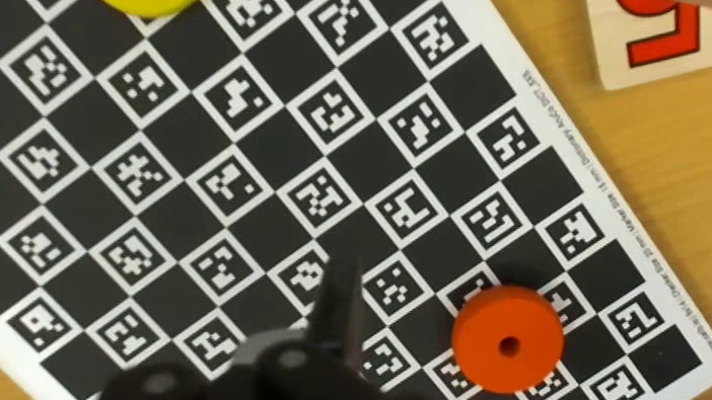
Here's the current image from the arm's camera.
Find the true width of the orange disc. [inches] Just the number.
1.4

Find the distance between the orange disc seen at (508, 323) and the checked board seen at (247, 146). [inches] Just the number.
4.0

